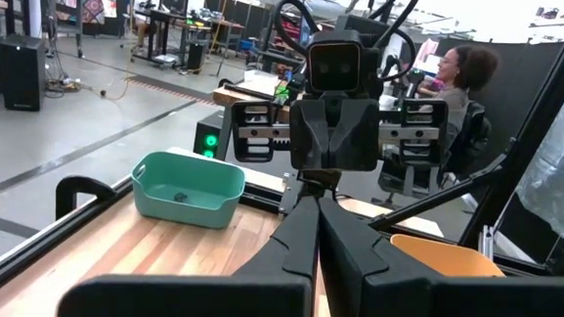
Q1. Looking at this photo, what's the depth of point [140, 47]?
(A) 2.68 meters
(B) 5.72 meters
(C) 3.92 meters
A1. B

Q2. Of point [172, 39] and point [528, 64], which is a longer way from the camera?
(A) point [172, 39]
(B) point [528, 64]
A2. A

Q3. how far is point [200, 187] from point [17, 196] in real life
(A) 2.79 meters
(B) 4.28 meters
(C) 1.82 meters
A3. C

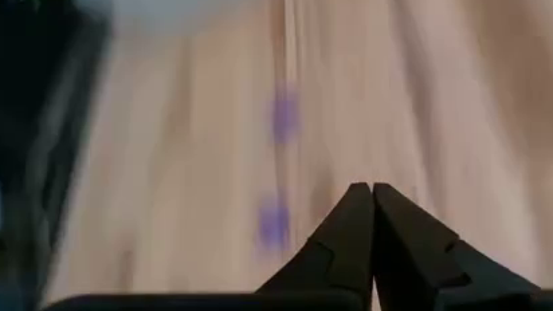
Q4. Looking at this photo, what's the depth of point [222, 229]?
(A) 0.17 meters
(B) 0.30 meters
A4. B

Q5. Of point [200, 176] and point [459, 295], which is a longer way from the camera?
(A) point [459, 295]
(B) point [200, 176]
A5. B

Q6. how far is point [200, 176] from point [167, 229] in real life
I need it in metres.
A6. 0.04 meters

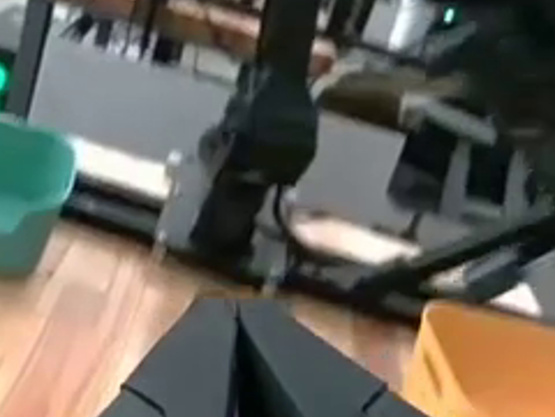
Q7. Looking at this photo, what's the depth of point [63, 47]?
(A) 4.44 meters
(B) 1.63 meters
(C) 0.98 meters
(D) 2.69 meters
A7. B

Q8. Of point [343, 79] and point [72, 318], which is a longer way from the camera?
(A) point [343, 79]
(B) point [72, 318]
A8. A

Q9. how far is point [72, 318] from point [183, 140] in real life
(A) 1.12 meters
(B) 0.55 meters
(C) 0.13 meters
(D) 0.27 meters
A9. A

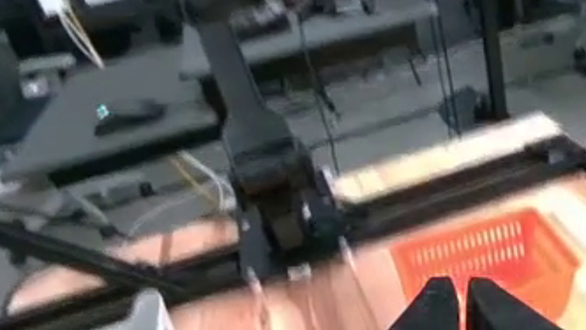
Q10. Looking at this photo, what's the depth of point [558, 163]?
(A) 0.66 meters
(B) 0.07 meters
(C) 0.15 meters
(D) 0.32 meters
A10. A

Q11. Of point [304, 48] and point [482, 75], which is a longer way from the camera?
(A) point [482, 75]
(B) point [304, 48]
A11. A

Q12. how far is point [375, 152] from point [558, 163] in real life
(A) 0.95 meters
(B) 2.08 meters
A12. B

